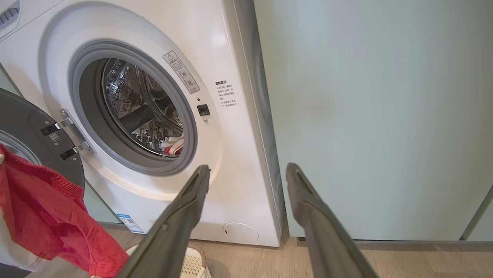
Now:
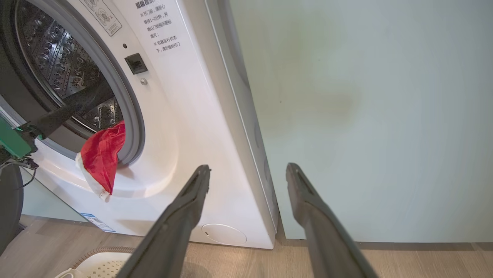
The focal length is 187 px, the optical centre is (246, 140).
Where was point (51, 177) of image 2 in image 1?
[105, 181]
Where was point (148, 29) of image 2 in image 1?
[219, 95]
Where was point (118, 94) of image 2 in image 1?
[185, 125]
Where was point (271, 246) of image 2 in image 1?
[277, 244]
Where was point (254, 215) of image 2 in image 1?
[267, 215]
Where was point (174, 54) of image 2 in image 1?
[232, 108]
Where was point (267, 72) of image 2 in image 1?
[284, 121]
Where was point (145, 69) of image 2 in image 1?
[208, 113]
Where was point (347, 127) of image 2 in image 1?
[331, 154]
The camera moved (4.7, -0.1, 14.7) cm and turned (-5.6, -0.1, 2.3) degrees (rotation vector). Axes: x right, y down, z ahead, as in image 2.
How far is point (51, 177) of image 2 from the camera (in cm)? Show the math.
Match in image 1: (105, 181)
Lens distortion: too large to triangulate
Estimated depth ~ 44.6 cm
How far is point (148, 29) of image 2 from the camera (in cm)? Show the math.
Match in image 1: (219, 95)
Lens distortion: small
Without the rotation = (219, 95) rotated by (5.6, 0.1, -2.3) degrees = (216, 76)
Disparity in x = 216 - 148 = 68 px
Pixels from centre = 216 - 246 = -30 px
Depth = (focal length * move right - pixels from centre * move ahead) / disparity = (187 * 4.7 - (-30) * 14.7) / 68 = (878.9 - (-441)) / 68 = 1319.9 / 68 = 19.4 cm
